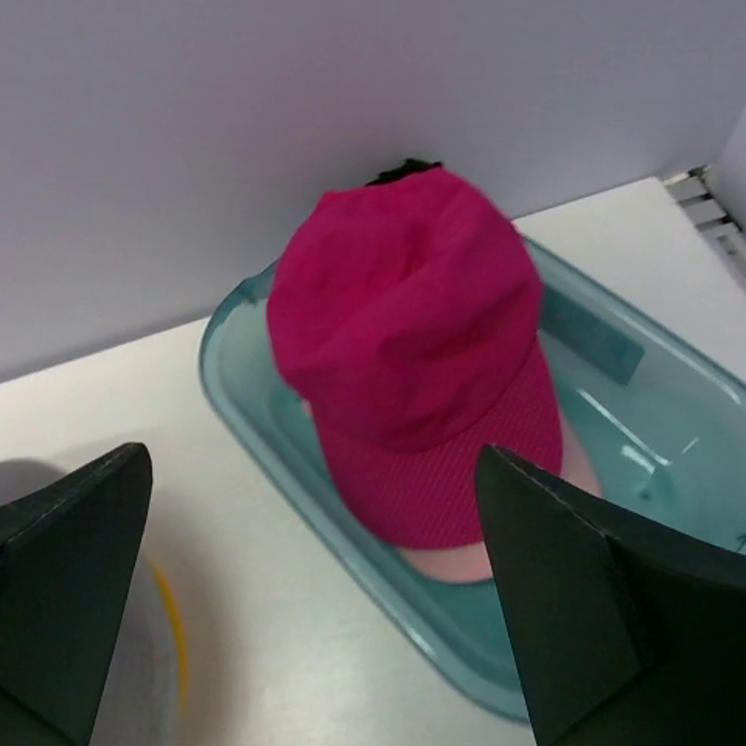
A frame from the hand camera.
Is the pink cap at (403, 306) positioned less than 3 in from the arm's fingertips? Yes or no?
No
